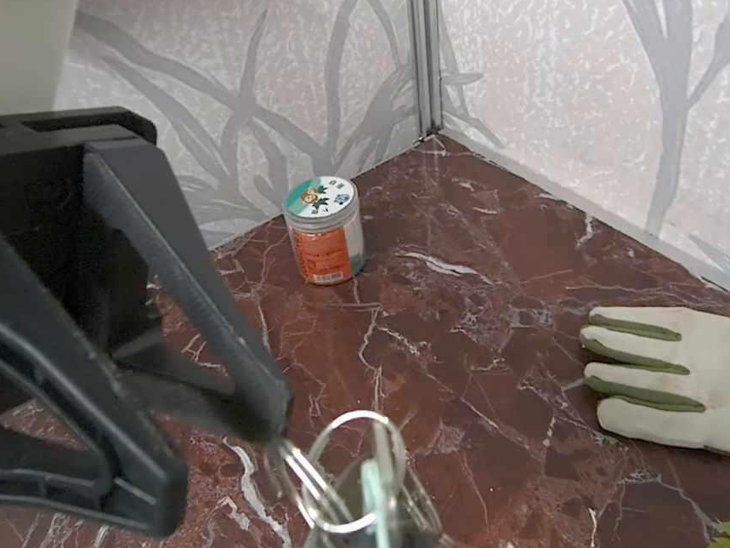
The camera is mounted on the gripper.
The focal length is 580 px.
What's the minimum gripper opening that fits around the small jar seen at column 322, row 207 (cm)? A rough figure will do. 8 cm
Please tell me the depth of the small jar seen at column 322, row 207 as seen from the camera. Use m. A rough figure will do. 0.62 m
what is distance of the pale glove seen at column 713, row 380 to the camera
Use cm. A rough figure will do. 49 cm
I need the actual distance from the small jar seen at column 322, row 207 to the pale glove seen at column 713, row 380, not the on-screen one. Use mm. 398 mm
